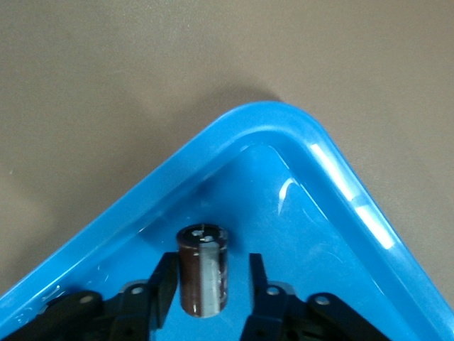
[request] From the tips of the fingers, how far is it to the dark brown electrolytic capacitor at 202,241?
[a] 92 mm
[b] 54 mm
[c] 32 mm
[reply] c
